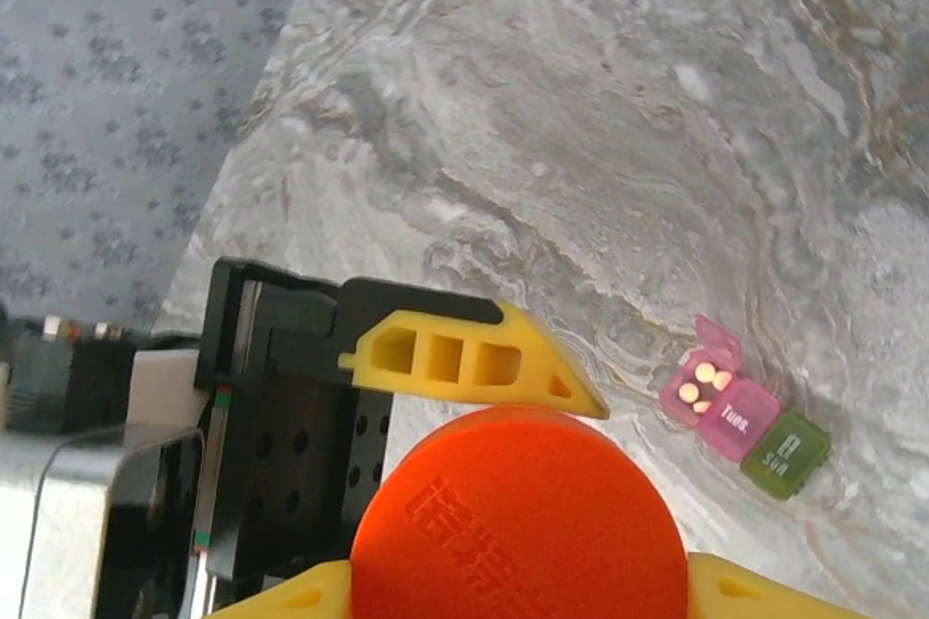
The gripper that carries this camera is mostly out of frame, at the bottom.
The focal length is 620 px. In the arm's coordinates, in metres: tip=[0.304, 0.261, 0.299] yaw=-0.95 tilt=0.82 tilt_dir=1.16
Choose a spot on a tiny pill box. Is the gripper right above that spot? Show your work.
Tiny pill box: at (746, 424)
Spot straight below the gripper: (518, 597)
Offset right in the picture ~ -0.002 m
Offset up in the picture ~ 0.054 m
Picture right, in the arm's axes = (cos(yaw), sin(yaw)) = (cos(-0.95), sin(-0.95)) = (0.582, -0.813)
Picture up, in the arm's axes = (-sin(yaw), cos(yaw)) = (0.813, 0.582)
Move = offset right * picture right + offset up * picture up = -0.002 * (0.582, -0.813) + 0.054 * (0.813, 0.582) = (0.043, 0.033) m
Target = tip + move = (0.304, 0.261) + (0.043, 0.033) = (0.347, 0.294) m
Length of the move = sqrt(0.043**2 + 0.033**2) = 0.054 m
Lined up (within 0.02 m)? 0.054 >= 0.02, so no
